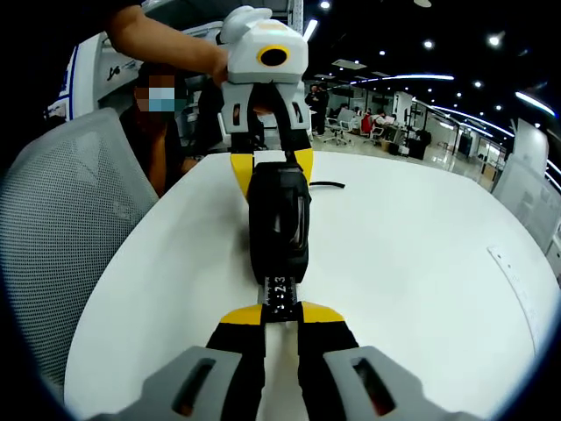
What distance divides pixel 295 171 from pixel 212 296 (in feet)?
0.403

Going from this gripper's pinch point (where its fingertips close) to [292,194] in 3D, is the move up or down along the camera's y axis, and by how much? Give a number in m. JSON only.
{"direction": "up", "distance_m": 0.077}

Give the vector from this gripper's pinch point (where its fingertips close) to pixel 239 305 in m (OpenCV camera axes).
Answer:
(-0.039, 0.009, 0.007)

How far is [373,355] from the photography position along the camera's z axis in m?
0.050

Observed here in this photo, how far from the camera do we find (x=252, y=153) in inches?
6.53

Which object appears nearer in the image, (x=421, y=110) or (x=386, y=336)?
(x=386, y=336)

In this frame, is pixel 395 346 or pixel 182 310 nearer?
pixel 395 346

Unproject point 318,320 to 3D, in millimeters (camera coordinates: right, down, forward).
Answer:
(17, 52, 81)

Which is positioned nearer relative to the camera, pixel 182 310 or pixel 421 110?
pixel 182 310

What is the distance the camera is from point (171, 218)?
0.226 m

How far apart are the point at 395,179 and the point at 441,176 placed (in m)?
0.300

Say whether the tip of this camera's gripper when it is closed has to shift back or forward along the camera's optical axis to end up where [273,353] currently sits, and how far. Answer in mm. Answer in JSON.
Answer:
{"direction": "back", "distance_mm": 24}

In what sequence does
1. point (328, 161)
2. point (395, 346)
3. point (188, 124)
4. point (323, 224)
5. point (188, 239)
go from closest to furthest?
point (395, 346), point (188, 239), point (323, 224), point (328, 161), point (188, 124)

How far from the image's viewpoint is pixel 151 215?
231 millimetres

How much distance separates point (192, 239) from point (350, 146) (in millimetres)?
4022

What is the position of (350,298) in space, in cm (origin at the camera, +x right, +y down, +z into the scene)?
(5.5, 6.9, 13.8)

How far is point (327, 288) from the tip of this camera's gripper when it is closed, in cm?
4.0

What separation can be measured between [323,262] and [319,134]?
4.355m

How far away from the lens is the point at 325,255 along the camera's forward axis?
18.0cm

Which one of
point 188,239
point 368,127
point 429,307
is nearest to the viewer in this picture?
point 429,307

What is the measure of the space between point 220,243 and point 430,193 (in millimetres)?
437

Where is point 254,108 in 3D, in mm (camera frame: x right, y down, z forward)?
(-34, -124, 185)

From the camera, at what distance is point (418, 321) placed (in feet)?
0.358

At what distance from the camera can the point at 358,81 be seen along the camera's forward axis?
4203 millimetres

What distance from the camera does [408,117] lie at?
3.732 meters

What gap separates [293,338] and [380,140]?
4.717 metres

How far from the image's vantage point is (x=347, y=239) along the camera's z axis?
0.202m
